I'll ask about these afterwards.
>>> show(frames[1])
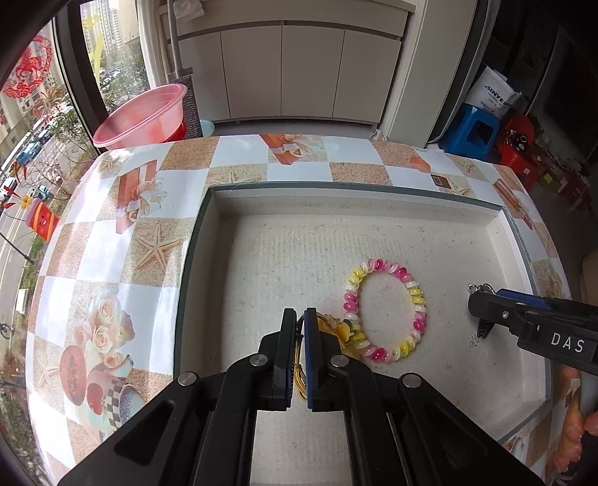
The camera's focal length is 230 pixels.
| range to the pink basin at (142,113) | 65.7 centimeters |
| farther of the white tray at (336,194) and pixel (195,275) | The white tray at (336,194) |
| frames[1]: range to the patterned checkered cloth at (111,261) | 15.4 centimeters |
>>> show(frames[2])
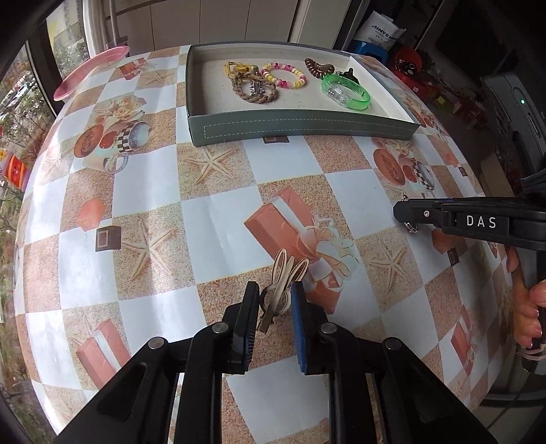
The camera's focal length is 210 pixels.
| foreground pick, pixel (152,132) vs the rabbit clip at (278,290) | The rabbit clip at (278,290) |
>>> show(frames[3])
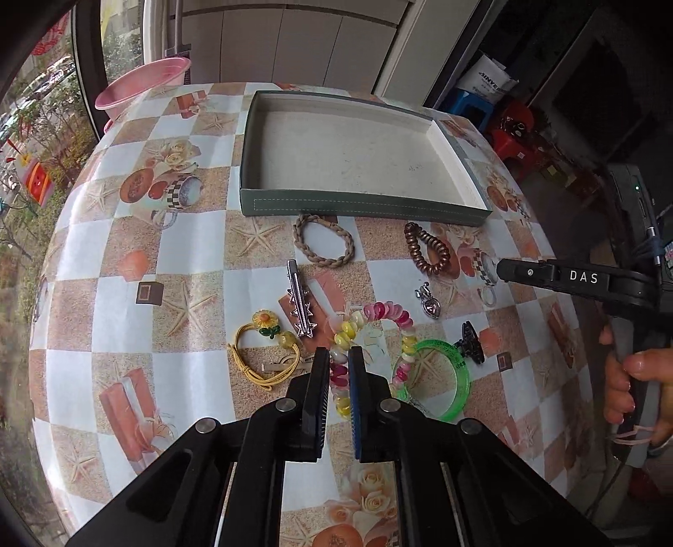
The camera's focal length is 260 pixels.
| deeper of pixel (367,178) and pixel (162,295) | Pixel (367,178) |
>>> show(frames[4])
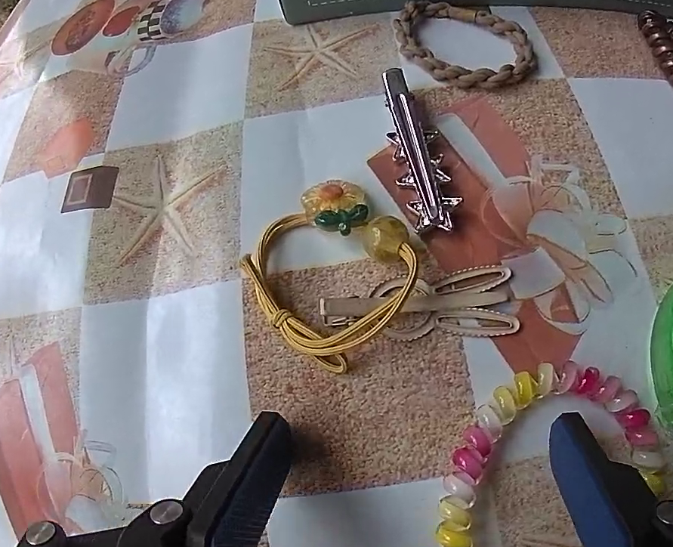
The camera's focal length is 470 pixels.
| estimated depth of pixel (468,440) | 11.0 centimeters |
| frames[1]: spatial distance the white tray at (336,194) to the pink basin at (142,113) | 101.2 centimeters |
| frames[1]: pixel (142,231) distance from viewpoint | 17.2 centimeters |
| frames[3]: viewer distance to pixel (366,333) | 21.2 centimeters |
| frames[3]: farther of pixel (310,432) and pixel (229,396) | Pixel (229,396) |
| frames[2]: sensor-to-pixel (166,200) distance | 15.0 centimeters |
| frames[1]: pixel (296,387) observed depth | 12.5 centimeters |
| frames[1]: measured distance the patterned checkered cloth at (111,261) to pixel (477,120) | 164.8 centimeters |
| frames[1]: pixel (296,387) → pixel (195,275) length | 9.4 centimeters |
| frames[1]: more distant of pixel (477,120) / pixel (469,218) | Pixel (477,120) |
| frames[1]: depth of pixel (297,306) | 15.2 centimeters |
